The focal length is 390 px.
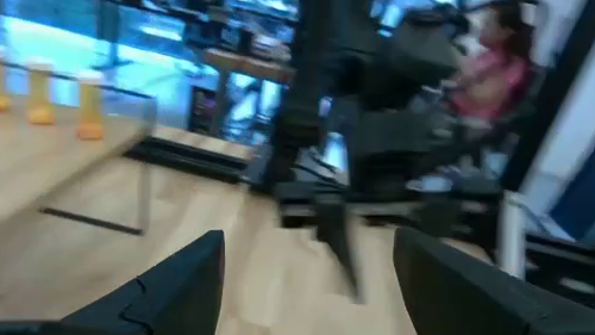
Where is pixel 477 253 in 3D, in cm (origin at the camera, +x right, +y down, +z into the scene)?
(29.4, 14.1, 64.3)

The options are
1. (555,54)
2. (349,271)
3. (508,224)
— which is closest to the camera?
(349,271)

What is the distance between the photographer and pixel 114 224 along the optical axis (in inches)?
18.98

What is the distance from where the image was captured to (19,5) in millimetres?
3777

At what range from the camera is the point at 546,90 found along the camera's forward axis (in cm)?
56.6

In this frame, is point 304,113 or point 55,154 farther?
point 304,113

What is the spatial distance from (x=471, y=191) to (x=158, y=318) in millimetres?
298

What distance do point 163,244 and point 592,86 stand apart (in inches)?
151.89

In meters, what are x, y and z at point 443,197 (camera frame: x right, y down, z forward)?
(0.116, 0.024, 0.316)

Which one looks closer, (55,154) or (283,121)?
(55,154)

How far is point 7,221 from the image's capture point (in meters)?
0.231

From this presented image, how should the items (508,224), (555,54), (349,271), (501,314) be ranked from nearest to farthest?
(501,314) < (349,271) < (555,54) < (508,224)

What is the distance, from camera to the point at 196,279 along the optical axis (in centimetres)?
7.7

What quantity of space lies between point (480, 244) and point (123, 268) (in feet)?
1.838

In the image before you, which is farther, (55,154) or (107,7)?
(107,7)

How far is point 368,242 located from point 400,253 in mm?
508

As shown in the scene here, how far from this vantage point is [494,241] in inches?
25.51

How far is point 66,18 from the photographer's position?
12.451 feet

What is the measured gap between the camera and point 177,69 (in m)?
3.826

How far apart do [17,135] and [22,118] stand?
4.3 centimetres

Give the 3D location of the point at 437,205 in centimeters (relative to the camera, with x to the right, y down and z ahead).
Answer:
(11.1, 3.1, 31.5)

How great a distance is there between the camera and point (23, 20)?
3.847m

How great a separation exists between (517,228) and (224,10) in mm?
3485
